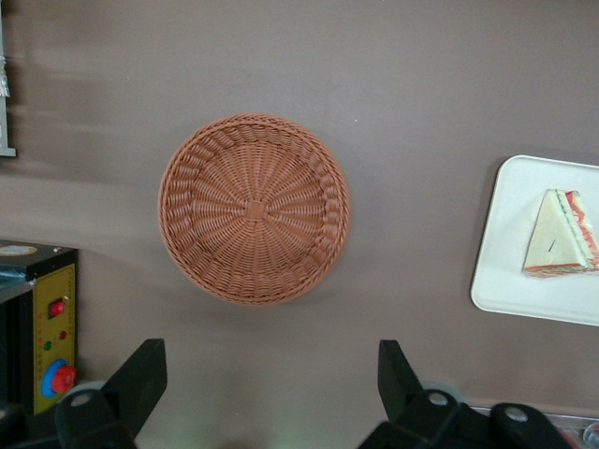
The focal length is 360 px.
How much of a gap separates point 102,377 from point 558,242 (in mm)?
808

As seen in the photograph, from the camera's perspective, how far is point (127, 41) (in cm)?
56.3

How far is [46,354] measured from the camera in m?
0.554

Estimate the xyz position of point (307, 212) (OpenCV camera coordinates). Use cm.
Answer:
(0.9, -2.7, 59.2)

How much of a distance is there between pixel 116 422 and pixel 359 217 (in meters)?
0.540

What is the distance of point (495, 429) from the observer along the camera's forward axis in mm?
94

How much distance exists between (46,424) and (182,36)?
0.594 m

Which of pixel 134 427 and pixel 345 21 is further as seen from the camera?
pixel 345 21

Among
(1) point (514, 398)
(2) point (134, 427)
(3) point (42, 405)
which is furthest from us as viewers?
(1) point (514, 398)

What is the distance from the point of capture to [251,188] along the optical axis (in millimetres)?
587

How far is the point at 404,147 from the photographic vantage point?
23.09 inches

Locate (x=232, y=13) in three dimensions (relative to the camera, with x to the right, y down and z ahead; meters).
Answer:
(-0.107, -0.333, 0.556)

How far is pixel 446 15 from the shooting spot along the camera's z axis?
21.79 inches

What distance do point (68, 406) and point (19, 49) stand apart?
0.685 m

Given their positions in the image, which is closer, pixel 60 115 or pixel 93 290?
pixel 60 115

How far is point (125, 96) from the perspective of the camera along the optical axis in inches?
22.70

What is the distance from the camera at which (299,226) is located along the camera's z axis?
0.596 m

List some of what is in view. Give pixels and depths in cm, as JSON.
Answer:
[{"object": "basket", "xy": [255, 208], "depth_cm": 59.2}]
